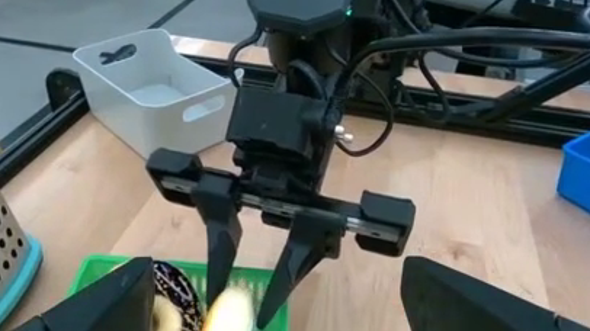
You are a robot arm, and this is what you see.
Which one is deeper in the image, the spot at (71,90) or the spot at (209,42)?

The spot at (209,42).

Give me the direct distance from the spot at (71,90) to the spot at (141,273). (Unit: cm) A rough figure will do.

60 cm.

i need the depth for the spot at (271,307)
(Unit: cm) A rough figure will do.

28 cm.

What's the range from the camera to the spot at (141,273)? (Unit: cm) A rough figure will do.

9 cm.

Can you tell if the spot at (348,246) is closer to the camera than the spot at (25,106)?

Yes.

